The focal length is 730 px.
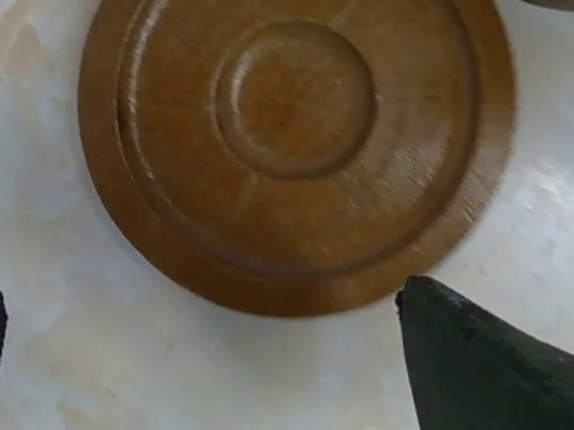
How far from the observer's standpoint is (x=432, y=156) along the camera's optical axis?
18.9cm

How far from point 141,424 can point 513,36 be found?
5.61 inches

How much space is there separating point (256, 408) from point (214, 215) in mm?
54

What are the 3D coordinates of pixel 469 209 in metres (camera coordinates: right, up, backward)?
(0.045, 0.002, -0.189)

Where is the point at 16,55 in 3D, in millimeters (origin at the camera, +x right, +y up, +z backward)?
(-73, 43, -188)

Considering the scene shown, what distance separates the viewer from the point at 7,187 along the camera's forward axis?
0.622 ft

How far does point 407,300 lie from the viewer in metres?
0.149

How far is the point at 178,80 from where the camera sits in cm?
18.5

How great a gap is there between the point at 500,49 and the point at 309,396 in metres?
0.102

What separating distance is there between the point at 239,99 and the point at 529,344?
0.103 meters

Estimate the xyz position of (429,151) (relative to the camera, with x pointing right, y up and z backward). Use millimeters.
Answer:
(35, 16, -189)

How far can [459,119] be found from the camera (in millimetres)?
189

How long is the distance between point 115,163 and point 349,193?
6.0cm

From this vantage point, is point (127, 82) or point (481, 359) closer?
point (481, 359)

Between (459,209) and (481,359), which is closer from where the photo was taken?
(481,359)

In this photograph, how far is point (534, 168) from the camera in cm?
20.0

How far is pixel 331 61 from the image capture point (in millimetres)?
189

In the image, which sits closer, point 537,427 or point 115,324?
point 537,427

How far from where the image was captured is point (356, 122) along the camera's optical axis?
0.190 m

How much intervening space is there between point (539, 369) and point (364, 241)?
0.090 meters

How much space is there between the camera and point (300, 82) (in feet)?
0.620
